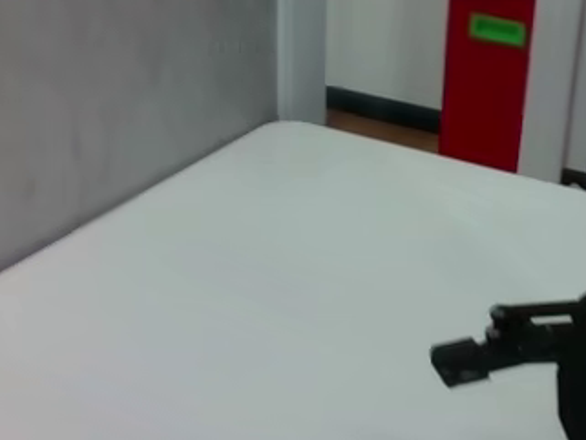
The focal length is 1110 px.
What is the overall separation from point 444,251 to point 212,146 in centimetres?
22.4

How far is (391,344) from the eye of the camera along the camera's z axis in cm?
57.9

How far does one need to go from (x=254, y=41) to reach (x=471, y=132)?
139.5cm

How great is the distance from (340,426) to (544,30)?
1327 mm

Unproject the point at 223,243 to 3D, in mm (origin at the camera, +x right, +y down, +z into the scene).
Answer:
(-42, 15, 680)

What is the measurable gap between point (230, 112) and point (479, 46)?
135.2 centimetres

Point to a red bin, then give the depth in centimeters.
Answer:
(488,66), 210.8 centimeters

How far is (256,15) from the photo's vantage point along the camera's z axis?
84.4 centimetres

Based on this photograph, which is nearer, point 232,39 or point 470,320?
point 470,320

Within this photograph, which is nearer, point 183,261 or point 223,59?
point 183,261

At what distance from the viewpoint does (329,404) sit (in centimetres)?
53.3

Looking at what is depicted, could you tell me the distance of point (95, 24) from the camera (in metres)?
0.682

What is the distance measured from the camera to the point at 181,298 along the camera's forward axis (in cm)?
62.0

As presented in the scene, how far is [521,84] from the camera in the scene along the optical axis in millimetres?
2061

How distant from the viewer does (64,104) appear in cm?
67.3

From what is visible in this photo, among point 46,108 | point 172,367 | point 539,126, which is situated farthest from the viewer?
point 539,126

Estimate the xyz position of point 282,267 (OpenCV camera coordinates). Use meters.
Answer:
(-0.006, 0.028, 0.654)

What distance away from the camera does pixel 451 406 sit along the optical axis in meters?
0.531
